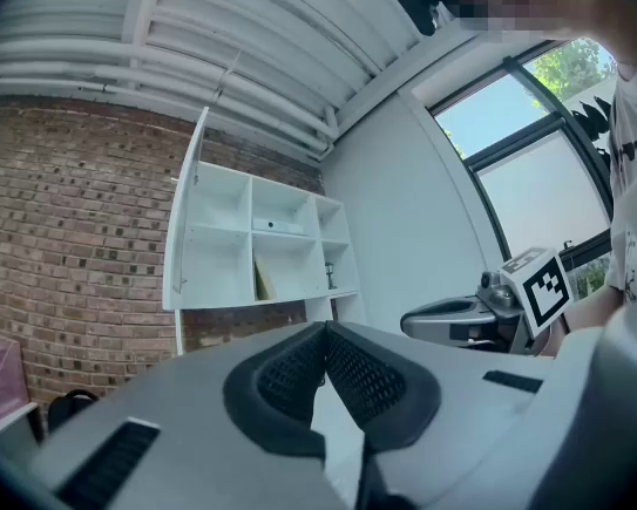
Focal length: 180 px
Input: Distance of the point at column 341, row 158 from the lens?
A. 104 centimetres
B. 158 centimetres
Output: B. 158 centimetres
Input: From where this photo was taken, how far away is the point at column 168, row 219?
A. 164 centimetres
B. 83 centimetres
Output: B. 83 centimetres
Input: Estimate the distance between the camera and the point at column 407, row 284.
A. 25 centimetres
B. 52 centimetres
C. 109 centimetres
Output: C. 109 centimetres
Input: i need the depth for the point at column 325, row 274
A. 104 centimetres
B. 192 centimetres
Output: A. 104 centimetres
Input: For the log: distance between the point at column 475, row 313 and the point at column 187, row 246?
A. 238 centimetres
B. 107 centimetres
C. 159 centimetres
Output: B. 107 centimetres
